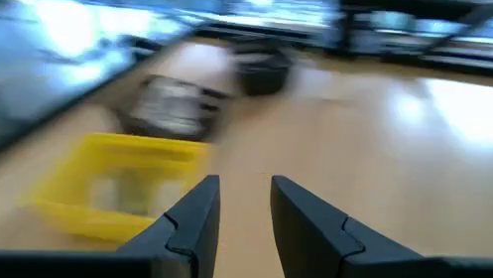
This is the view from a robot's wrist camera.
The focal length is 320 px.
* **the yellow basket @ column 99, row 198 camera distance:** 355 millimetres
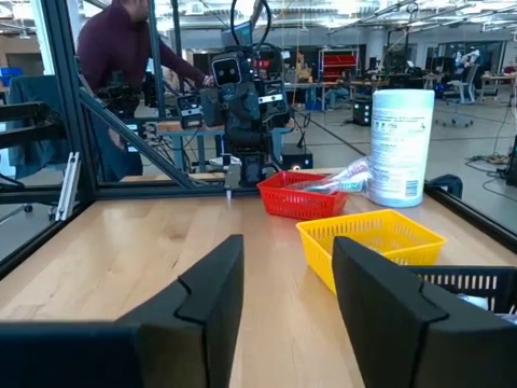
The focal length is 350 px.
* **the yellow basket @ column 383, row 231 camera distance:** 515 millimetres
